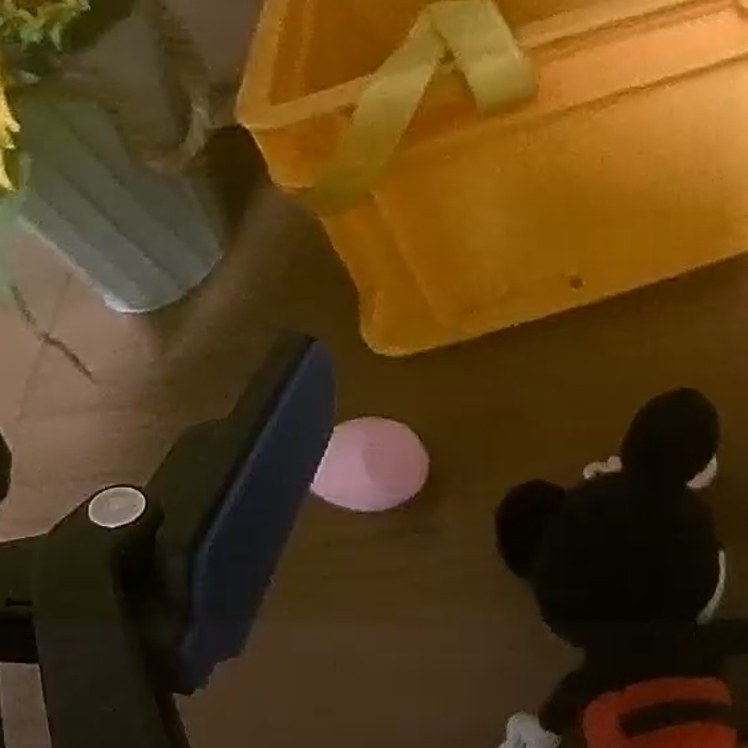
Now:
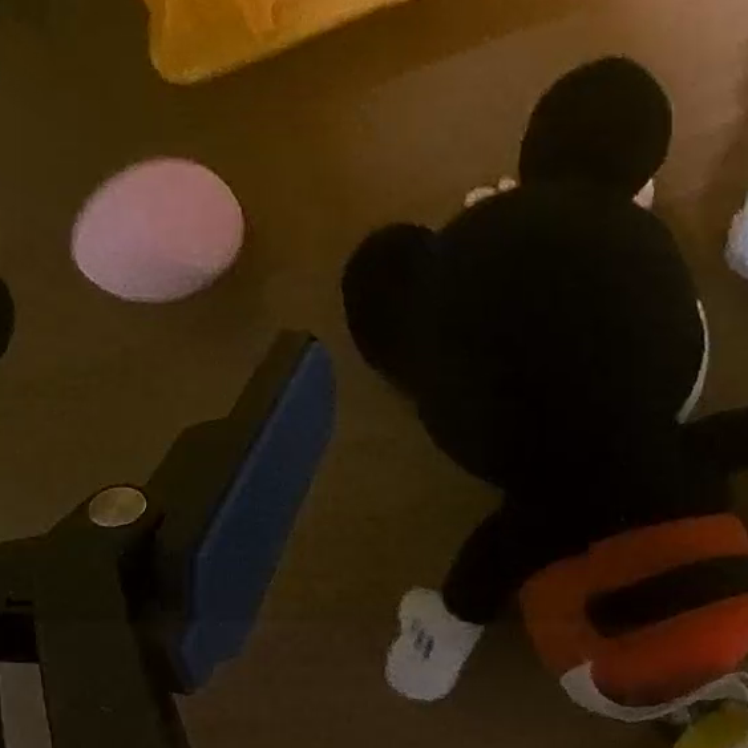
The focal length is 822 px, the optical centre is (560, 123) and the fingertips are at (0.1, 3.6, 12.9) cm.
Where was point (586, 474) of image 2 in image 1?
[633, 646]
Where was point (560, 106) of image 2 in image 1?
[647, 421]
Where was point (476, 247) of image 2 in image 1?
[584, 509]
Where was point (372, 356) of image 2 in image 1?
[512, 564]
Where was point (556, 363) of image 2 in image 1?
[623, 580]
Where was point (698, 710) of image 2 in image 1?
out of view
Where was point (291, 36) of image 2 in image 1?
[469, 333]
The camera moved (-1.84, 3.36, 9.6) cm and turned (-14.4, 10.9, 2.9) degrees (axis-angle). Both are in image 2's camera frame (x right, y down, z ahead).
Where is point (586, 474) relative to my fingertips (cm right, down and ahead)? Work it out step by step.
Match in image 1: (633, 646)
Lens distortion: too large to triangulate
Depth by eye ≈ 13.0 cm
Right of the camera ≈ 0.4 cm
Down from the camera ≈ 5.9 cm
Offset = (right, down, depth) - fingertips = (0.4, 5.9, 13.0) - (0.1, 3.6, 12.9) = (0.3, 2.3, 0.1) cm
Would the fingertips close on that exact spot? no
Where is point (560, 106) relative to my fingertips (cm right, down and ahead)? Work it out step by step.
Match in image 1: (647, 421)
Lens distortion: too large to triangulate
Depth by eye ≈ 18.1 cm
Right of the camera = (x - centre x) * depth / focal length = (560 - 560) * 18.1 / 822 = 0.0 cm
Down from the camera = (y - centre y) * depth / focal length = (106 - 123) * 18.1 / 822 = -0.4 cm
Offset = (right, down, depth) - fingertips = (0.0, -0.4, 18.1) - (0.1, 3.6, 12.9) = (-0.1, -4.0, 5.2) cm
Would the fingertips close on that exact spot? no
